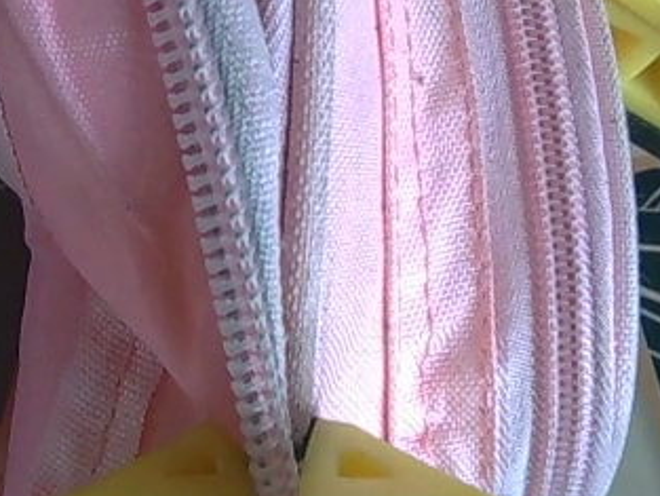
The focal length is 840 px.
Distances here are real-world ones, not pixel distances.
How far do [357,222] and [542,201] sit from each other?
0.031m

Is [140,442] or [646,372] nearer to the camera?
[140,442]

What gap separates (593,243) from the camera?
121mm

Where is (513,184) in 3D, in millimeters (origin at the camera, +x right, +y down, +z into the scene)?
(26, -9, 121)

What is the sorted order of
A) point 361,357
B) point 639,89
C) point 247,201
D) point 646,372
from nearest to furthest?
point 247,201 → point 361,357 → point 639,89 → point 646,372

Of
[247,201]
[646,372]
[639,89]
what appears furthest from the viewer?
[646,372]

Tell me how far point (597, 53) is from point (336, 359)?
5.8 cm

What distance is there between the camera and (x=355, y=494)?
7.7 centimetres

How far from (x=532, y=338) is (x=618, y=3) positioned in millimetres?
50

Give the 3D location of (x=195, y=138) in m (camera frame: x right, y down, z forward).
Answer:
(-0.013, -0.010, 0.078)

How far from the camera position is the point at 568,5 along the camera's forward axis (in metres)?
0.119

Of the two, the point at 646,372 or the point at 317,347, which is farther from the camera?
the point at 646,372

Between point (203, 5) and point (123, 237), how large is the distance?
0.099ft

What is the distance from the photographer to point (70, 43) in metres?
0.088

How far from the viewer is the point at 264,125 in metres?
0.083

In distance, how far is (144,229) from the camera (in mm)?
93

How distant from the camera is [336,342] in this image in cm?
10.1

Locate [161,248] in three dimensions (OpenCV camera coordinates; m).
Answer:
(-0.019, 0.000, 0.092)

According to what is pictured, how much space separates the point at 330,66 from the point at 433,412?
0.050m

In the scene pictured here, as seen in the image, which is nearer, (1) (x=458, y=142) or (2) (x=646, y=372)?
(1) (x=458, y=142)

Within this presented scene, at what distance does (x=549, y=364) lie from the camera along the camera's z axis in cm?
12.3

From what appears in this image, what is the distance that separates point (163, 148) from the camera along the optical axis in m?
0.089

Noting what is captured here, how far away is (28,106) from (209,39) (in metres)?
0.029
